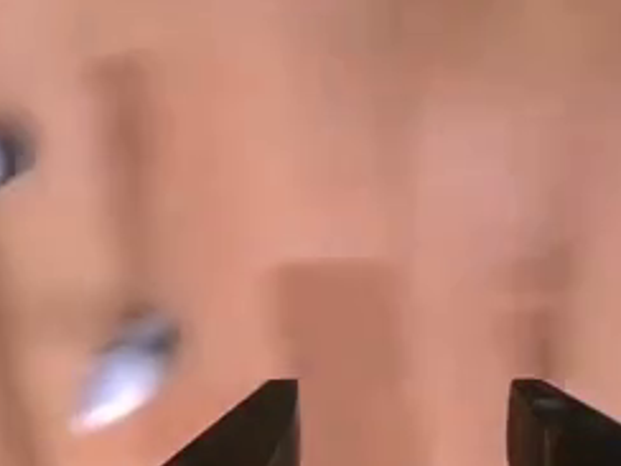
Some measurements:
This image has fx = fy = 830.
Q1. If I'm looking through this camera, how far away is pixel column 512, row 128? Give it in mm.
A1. 225

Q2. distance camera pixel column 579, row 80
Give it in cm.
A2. 21.8

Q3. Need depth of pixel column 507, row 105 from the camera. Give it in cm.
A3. 22.3

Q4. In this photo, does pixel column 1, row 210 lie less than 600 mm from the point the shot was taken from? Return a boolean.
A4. true

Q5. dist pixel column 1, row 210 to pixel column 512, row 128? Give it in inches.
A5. 6.0

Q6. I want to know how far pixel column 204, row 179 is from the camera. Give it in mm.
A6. 242

